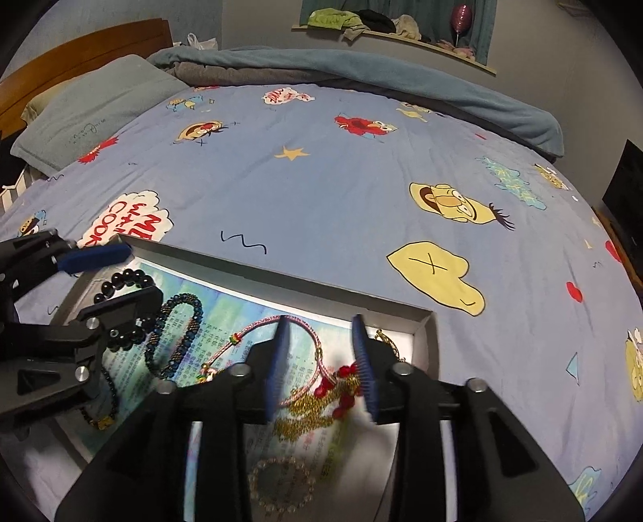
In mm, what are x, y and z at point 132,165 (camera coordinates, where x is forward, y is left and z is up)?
(339, 350, 185)

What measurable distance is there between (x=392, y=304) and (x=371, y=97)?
0.77m

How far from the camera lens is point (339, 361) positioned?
0.506 feet

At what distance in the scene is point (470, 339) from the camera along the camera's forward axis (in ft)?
0.54

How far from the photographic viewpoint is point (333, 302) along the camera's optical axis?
163 millimetres

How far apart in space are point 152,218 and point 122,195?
11.4cm

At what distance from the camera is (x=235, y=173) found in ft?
1.02

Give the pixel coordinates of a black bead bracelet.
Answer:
(125, 281)

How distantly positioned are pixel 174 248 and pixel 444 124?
28.21 inches

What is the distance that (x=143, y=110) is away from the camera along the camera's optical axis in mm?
552

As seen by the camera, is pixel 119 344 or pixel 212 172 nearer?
pixel 119 344

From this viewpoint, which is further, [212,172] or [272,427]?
[212,172]

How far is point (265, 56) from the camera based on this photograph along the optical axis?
0.68 meters

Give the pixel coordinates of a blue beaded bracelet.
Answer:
[177, 333]

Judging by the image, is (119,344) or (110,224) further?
(110,224)

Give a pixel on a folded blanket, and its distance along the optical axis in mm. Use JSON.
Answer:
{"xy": [362, 76], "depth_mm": 673}

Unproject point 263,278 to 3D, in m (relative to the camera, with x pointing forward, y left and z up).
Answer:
(0.168, 0.038, -0.010)

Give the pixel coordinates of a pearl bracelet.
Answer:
(281, 486)

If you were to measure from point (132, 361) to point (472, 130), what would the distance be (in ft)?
2.97

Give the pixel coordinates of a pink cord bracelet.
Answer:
[308, 327]

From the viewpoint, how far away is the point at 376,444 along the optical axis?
11.8 centimetres

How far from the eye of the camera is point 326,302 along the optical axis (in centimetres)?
16.5

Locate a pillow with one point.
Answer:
[93,109]
